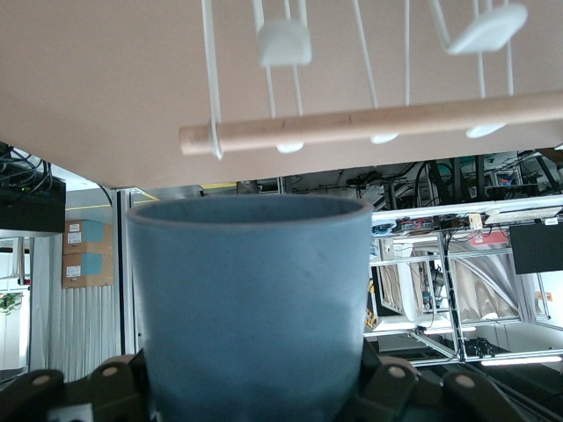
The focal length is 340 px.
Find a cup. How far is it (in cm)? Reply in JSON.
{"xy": [249, 303], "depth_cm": 8.0}
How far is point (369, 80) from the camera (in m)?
0.447
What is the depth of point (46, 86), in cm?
40.1
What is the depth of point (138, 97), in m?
0.444
